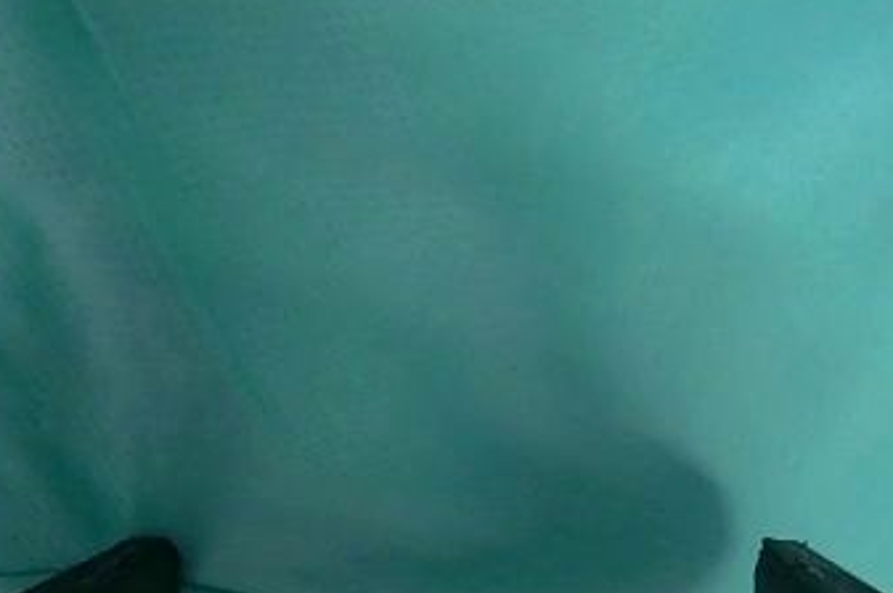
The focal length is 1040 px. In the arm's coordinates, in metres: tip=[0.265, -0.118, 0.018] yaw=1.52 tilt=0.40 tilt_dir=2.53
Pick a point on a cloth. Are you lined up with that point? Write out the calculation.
Cloth: pixel (502, 210)
Where the gripper would land: (449, 528)
Offset right in the picture ~ 0.007 m
Offset up in the picture ~ 0.049 m
Picture right, in the arm's axes = (cos(yaw), sin(yaw)) = (cos(1.52), sin(1.52)) = (0.051, 0.999)
Picture up, in the arm's axes = (-sin(yaw), cos(yaw)) = (-0.999, 0.051)
Move = offset right * picture right + offset up * picture up = 0.007 * (0.051, 0.999) + 0.049 * (-0.999, 0.051) = (-0.049, 0.009) m
Target = tip + move = (0.265, -0.118) + (-0.049, 0.009) = (0.216, -0.109) m
Distance to move = sqrt((-0.049)**2 + 0.009**2) = 0.050 m
Lined up (within 0.02 m)? 0.050 >= 0.02, so no
